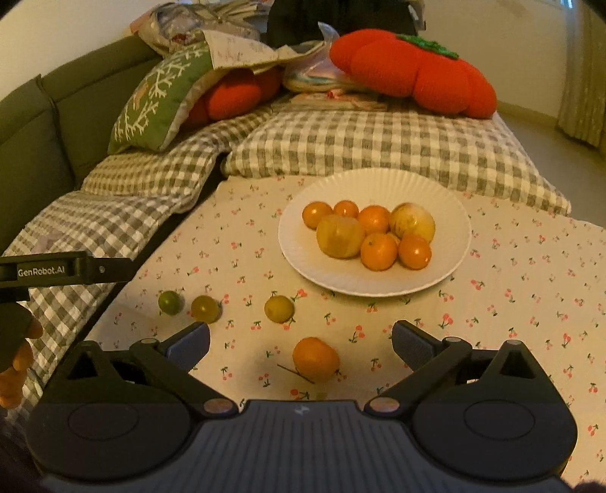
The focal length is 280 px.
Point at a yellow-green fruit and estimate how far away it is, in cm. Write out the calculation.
Position in the image: (279, 309)
Edges: (264, 309), (294, 309)
Size in the image = 294 - 264 = 30 px
True size ≈ 3.0 cm
Distance = focal length × true size / size in the image = 280 × 3.0 / 30 = 28.0 cm
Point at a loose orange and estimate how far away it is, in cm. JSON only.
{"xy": [316, 358], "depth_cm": 21.1}
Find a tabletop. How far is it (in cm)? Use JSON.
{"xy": [511, 303], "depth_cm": 23.6}
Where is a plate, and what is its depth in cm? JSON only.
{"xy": [303, 261], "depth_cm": 27.8}
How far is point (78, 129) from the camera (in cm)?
59.2
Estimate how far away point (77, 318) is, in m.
0.29
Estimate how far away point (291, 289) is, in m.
0.30
